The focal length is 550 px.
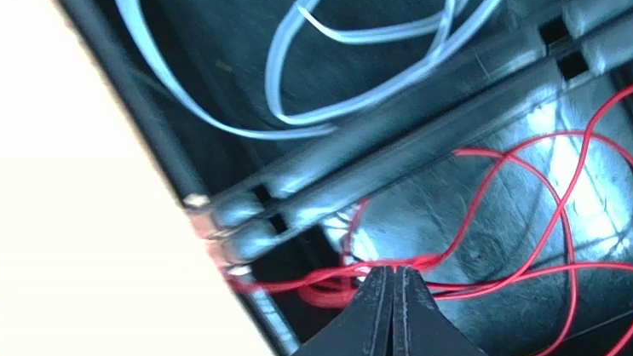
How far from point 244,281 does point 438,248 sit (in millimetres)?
81

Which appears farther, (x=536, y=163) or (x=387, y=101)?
(x=536, y=163)

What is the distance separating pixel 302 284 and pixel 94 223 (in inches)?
4.48

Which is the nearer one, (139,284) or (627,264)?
(627,264)

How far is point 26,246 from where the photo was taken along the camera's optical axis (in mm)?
288

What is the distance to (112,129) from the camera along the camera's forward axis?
264 mm

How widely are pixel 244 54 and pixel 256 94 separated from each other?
17 mm

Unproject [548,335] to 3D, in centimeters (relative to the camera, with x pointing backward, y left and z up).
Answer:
(-21.9, -9.9, -6.7)

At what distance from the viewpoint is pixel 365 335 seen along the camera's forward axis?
0.092 meters

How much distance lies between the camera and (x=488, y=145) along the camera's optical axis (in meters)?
0.215

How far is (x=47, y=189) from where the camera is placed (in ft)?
0.917

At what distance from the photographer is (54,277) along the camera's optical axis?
0.287 metres

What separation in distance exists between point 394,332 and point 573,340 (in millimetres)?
160

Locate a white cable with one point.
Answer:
(365,100)

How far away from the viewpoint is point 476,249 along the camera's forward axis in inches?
8.77

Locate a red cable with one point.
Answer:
(572, 213)

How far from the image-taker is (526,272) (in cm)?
21.5

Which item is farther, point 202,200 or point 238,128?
point 238,128

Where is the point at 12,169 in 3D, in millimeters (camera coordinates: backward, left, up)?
(-283, 143, 3)
